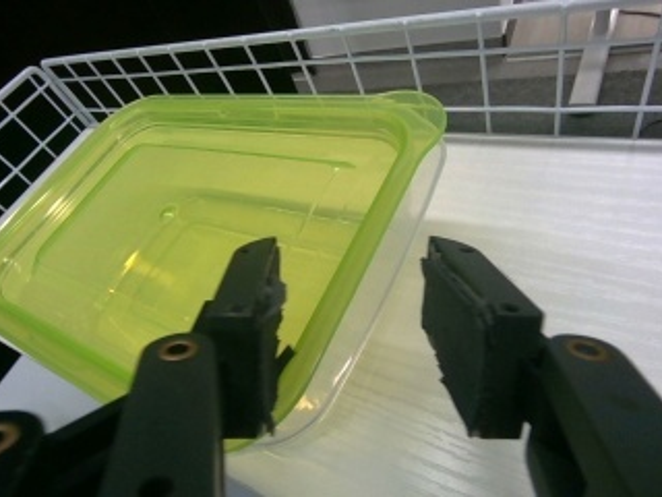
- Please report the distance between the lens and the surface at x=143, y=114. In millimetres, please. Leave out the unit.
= 193
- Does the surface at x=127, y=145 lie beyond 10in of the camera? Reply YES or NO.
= NO
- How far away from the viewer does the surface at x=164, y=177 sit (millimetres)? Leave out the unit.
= 177
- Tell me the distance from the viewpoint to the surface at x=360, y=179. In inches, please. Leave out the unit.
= 5.6
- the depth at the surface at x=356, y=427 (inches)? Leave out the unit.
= 5.2
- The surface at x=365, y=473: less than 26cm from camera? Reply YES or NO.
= YES
